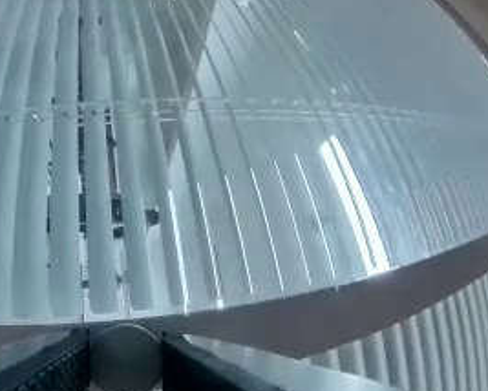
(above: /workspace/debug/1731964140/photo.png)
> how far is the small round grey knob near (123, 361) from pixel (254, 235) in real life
0.107 m
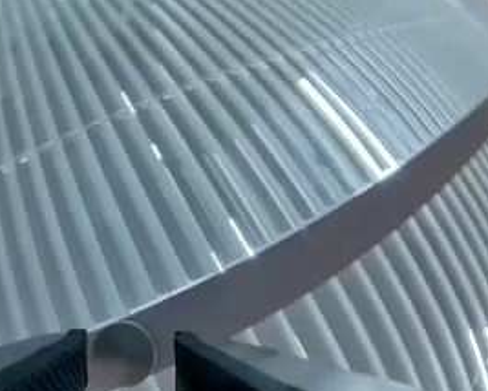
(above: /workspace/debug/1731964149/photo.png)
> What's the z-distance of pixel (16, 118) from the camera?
0.181 m
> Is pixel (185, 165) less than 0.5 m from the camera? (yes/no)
yes
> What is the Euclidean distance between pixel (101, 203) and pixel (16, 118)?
0.127 m
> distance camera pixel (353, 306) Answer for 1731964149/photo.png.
0.172 m
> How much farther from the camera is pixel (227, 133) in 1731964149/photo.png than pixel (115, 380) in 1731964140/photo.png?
0.122 m
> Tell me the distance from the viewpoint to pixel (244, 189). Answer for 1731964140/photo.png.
0.191 m
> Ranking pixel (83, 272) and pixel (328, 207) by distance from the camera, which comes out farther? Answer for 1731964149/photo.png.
pixel (328, 207)
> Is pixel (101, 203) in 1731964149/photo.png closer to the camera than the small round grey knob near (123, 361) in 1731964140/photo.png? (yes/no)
no
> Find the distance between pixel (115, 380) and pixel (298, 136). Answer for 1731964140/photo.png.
0.210 m
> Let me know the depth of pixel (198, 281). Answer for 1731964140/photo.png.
0.148 m
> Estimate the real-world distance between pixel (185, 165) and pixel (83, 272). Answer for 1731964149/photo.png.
0.103 m
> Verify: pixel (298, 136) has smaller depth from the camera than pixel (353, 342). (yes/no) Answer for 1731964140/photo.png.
no
